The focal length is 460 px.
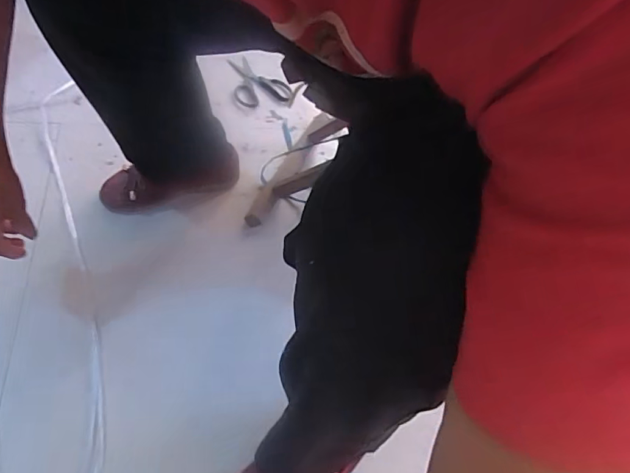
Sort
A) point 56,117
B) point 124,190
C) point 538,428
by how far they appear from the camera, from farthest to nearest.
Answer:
1. point 56,117
2. point 124,190
3. point 538,428

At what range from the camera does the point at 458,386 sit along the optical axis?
0.200 meters

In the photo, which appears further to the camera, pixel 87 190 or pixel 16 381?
pixel 87 190

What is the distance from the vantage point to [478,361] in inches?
7.25

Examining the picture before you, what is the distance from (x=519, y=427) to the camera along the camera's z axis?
174mm

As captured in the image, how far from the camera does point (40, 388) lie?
0.526 meters

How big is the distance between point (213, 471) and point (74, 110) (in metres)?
0.680

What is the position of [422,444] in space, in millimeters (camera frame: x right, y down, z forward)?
(129, 261, 601)

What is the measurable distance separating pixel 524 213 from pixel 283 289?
56.7cm

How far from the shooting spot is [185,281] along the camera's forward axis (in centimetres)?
67.4

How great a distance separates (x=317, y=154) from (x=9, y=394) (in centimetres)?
64.2

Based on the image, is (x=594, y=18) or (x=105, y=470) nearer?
(x=594, y=18)

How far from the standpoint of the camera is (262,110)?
926 millimetres

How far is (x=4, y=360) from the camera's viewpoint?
0.519 m

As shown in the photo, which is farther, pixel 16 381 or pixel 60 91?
pixel 60 91

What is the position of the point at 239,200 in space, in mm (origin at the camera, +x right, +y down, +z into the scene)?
(-134, -62, 775)

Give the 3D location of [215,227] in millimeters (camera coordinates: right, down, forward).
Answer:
(-168, -14, 735)

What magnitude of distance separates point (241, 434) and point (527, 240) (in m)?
0.520

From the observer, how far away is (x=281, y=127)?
35.55 inches

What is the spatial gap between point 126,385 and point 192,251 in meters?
0.229

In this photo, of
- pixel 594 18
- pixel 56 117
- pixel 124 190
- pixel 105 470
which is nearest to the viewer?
pixel 594 18

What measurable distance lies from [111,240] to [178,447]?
0.312 meters

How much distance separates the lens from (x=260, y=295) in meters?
0.701
